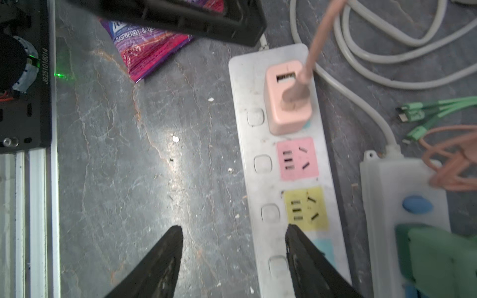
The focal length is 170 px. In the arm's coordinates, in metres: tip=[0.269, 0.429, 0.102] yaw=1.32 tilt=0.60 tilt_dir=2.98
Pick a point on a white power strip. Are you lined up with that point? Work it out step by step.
White power strip: pixel (393, 178)
Where the gripper would land, going straight down: (240, 205)
Offset right in the picture ≈ 0.135 m
Offset up in the picture ≈ 0.030 m
Picture right, in the arm's axes = (cos(yaw), sin(yaw)) = (cos(1.32), sin(1.32)) = (0.248, 0.969)
Picture up, in the arm's axes = (-sin(yaw), cos(yaw)) = (-0.969, 0.248)
Move = offset right × picture right + offset up × picture up = 0.135 × (0.248, 0.969) + 0.030 × (-0.969, 0.248) = (0.004, 0.138) m
Target = tip + move = (0.269, 0.429) + (0.004, 0.138) = (0.273, 0.567) m
Length of the move = √(0.004² + 0.138²) = 0.138 m
Lined up (within 0.02 m)? 0.138 ≥ 0.02, so no
